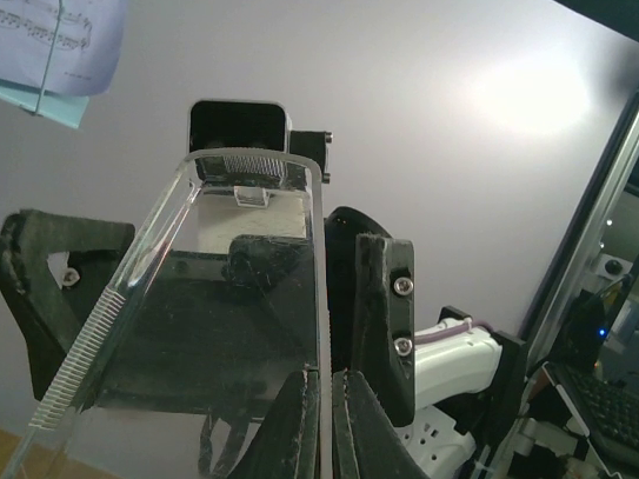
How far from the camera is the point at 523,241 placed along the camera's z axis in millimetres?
770

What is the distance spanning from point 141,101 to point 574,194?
0.720m

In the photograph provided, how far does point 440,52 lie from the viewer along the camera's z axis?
0.751 metres

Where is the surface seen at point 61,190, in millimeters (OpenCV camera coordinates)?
(-391, -75, 700)

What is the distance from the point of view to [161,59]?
0.717 meters

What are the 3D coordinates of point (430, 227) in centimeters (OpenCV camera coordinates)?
(18.2, -2.0, 76.0)

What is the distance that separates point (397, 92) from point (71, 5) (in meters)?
0.482

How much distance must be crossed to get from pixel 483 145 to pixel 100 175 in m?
0.611

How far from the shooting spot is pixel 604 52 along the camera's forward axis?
761mm

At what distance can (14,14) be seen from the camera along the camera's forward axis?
401mm

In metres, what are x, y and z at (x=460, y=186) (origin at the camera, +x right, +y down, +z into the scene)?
(0.234, -0.088, 0.761)

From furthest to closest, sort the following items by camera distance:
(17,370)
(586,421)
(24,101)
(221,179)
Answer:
(17,370) → (586,421) → (24,101) → (221,179)

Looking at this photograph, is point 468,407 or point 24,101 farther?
point 468,407

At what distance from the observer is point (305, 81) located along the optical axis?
2.426 feet

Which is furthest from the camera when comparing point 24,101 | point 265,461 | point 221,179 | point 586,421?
point 586,421

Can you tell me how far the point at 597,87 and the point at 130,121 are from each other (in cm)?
76.4

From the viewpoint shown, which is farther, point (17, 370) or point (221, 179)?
point (17, 370)

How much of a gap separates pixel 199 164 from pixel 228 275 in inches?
1.36

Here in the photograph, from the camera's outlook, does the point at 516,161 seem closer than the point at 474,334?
No

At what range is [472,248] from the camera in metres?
0.765

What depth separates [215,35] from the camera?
728 mm

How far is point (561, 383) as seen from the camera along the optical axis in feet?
2.233

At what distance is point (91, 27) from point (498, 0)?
63.6cm
